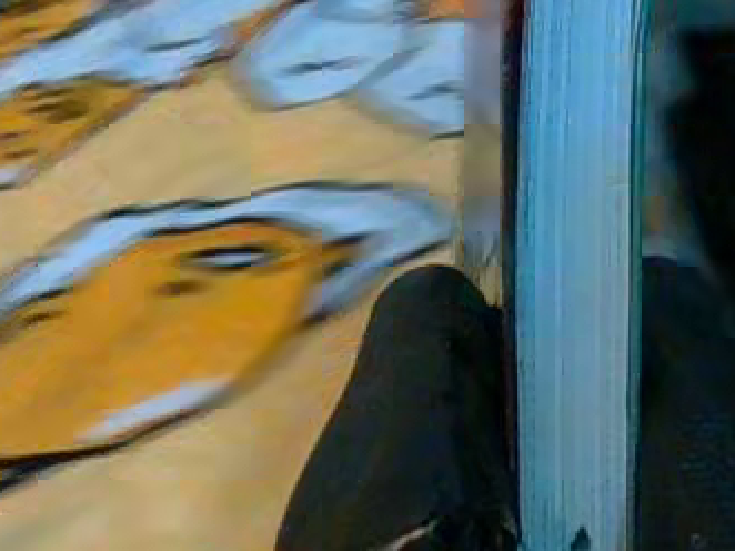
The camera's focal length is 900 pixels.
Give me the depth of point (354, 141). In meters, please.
about 0.458 meters

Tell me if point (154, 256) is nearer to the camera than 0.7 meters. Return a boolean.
true

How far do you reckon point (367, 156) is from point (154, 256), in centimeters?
about 11.1 centimeters

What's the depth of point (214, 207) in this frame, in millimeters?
about 430 millimeters

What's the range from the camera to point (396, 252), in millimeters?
about 380 millimeters

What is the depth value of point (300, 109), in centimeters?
about 49.8 centimeters

